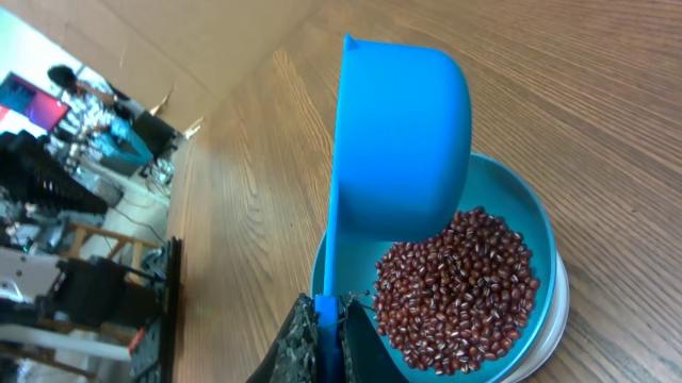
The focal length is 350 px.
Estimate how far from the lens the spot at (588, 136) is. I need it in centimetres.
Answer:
29.7 cm or so.
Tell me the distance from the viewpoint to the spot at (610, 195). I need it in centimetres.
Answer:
About 26.4 cm from the camera.
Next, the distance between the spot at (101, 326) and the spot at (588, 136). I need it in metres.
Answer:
Looks like 0.621 m.
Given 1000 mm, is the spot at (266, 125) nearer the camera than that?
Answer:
Yes
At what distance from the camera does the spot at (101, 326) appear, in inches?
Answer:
It's roughly 18.8 in from the lens.
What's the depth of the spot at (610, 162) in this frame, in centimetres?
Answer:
The spot at (610, 162) sits about 27.6 cm away.
